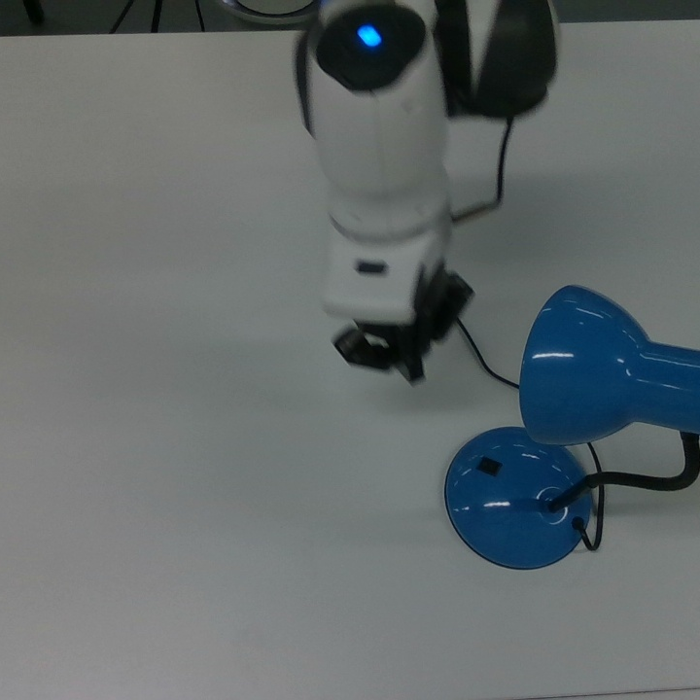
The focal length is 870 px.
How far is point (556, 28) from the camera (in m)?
0.581
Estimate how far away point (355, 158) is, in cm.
53.2
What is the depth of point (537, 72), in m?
0.585
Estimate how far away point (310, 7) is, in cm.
59.0
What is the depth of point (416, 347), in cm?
74.4
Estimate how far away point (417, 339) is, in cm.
73.6
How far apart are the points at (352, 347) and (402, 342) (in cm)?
4.5
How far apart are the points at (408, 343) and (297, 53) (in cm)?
25.4
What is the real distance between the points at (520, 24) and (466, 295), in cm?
23.3
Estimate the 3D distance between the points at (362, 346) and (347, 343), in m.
0.013
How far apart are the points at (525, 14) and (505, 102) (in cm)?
6.8
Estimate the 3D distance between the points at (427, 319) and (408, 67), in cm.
25.6
